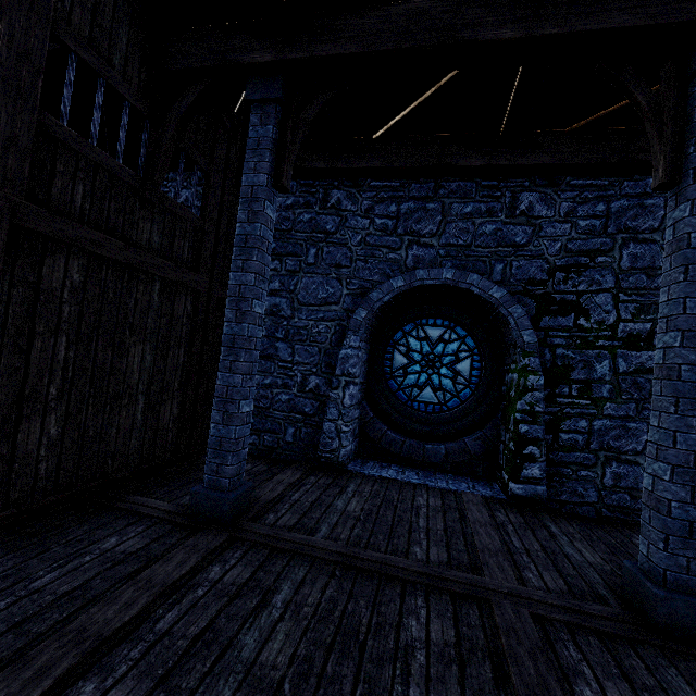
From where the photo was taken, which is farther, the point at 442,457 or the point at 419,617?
the point at 442,457

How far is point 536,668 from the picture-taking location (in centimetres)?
249

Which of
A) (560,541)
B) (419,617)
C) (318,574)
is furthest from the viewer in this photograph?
(560,541)

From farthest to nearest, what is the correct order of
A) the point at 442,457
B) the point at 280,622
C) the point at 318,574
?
the point at 442,457 → the point at 318,574 → the point at 280,622

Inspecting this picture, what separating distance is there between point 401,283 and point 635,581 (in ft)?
16.3

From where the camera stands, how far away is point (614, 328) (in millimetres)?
5727

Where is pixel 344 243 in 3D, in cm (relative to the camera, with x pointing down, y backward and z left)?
(-207, -687, 8)

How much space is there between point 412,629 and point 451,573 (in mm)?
919

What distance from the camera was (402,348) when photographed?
761cm

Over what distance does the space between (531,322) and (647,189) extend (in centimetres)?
283

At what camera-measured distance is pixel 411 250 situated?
6559 millimetres

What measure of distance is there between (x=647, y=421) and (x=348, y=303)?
532 cm

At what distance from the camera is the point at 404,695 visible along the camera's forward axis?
220 centimetres

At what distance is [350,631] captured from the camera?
2680 millimetres

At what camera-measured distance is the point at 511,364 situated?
643 centimetres

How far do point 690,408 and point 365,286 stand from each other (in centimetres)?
482

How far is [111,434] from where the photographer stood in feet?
14.2

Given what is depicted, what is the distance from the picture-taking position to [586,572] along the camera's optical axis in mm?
3898

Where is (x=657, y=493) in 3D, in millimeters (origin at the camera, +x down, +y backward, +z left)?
(1344, -3223, -2865)

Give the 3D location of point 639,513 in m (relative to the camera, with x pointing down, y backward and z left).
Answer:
(2.61, -5.48, -4.60)

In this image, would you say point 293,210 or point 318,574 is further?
point 293,210

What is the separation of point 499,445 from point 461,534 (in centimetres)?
273

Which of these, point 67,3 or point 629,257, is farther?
point 629,257
